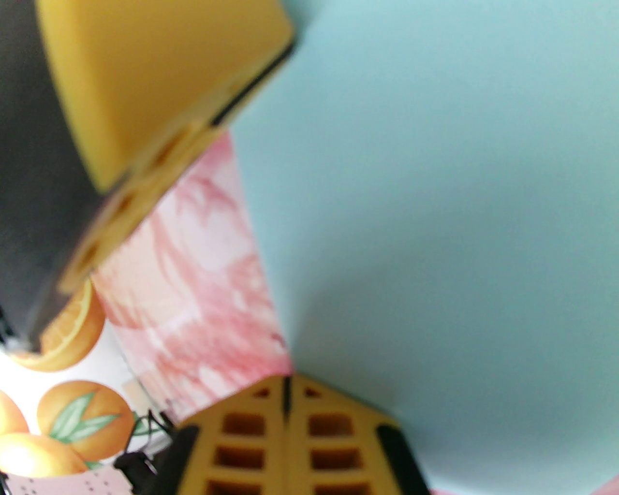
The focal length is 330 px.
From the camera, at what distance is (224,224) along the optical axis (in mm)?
91

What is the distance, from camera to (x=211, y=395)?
0.557 ft

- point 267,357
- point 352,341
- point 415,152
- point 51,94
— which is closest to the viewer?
point 51,94

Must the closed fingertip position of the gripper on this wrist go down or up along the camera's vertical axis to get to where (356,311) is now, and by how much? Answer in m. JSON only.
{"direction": "up", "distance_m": 0.033}

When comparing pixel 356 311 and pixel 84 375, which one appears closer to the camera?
pixel 356 311

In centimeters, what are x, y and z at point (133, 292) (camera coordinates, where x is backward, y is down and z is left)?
(-22.2, 4.2, 12.1)

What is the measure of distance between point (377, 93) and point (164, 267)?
0.128m

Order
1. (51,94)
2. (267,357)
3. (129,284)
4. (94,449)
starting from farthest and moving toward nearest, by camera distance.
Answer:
1. (94,449)
2. (129,284)
3. (267,357)
4. (51,94)

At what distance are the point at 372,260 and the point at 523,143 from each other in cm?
3.5

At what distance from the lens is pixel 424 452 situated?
0.208 feet

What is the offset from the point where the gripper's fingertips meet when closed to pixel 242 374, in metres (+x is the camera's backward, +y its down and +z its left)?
(-0.032, 0.007, 0.022)

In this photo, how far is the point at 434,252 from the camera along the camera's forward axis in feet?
0.161

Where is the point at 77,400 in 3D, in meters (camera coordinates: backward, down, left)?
(-0.534, 0.376, 0.496)

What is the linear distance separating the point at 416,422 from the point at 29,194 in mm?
86

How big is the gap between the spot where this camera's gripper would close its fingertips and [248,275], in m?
0.041

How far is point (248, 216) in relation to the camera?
0.082m

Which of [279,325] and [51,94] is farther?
[279,325]

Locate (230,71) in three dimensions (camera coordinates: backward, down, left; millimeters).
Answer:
(-38, -22, 8)

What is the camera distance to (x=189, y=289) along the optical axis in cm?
12.9

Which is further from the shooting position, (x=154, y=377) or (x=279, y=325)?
(x=154, y=377)

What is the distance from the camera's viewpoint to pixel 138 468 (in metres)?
0.324

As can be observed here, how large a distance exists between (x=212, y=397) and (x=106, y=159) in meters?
0.179

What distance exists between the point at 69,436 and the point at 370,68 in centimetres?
88.6

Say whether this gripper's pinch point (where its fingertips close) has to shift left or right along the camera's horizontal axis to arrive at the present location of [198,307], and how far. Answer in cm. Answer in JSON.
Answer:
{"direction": "left", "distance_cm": 4.1}

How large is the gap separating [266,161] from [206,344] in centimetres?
10.1

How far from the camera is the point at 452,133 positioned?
1.59 inches

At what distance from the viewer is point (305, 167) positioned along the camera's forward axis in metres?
0.062
